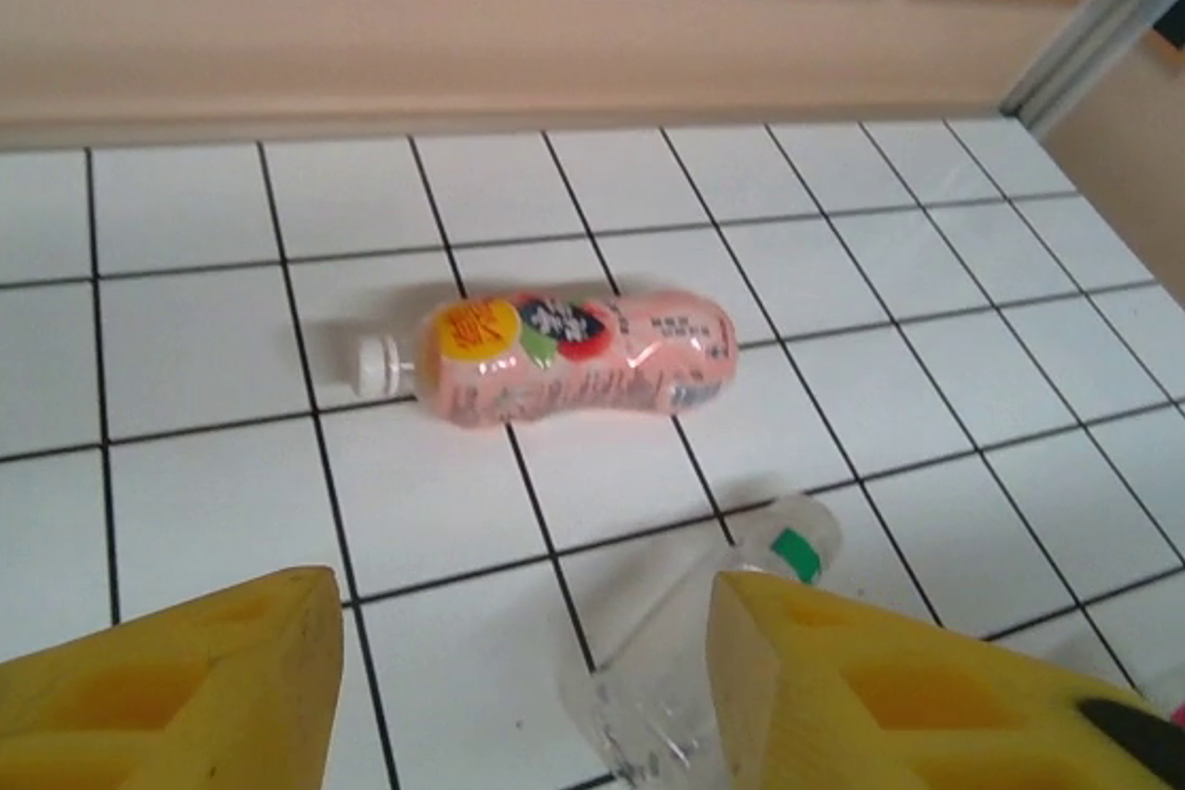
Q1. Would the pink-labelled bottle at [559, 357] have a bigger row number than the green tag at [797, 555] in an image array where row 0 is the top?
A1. no

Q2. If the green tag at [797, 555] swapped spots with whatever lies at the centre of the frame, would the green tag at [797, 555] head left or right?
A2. left

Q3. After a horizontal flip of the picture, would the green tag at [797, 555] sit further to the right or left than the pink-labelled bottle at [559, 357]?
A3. left

